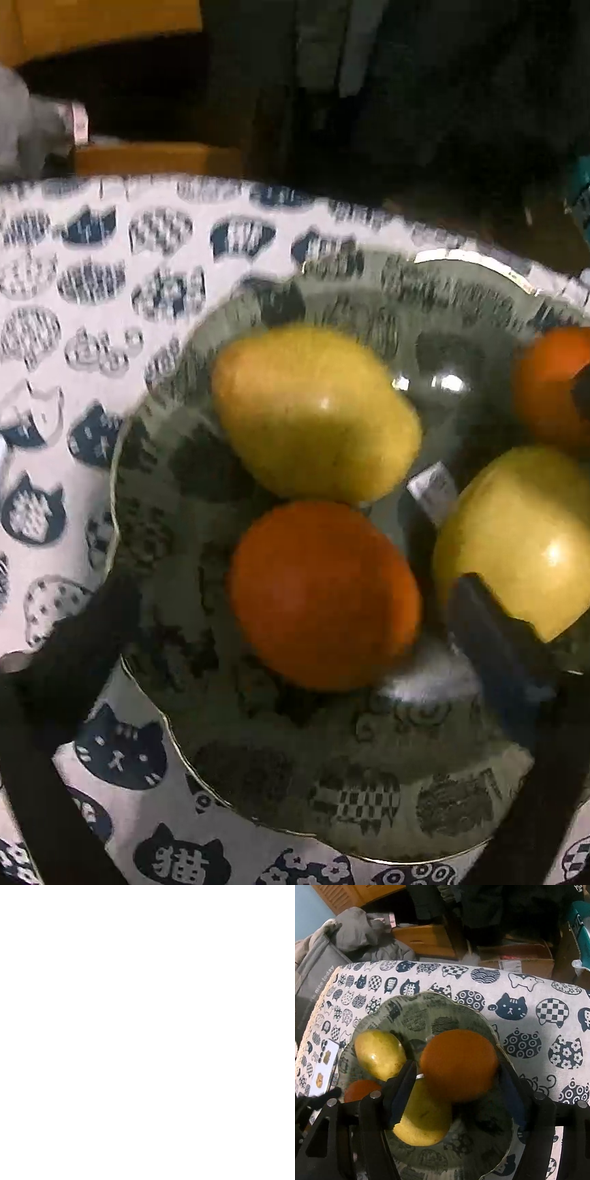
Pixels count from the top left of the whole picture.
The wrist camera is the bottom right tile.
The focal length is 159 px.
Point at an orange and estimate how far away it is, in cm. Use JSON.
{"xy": [460, 1065], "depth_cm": 10.0}
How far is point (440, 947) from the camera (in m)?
0.67
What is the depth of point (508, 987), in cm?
19.0
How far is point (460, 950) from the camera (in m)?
0.69
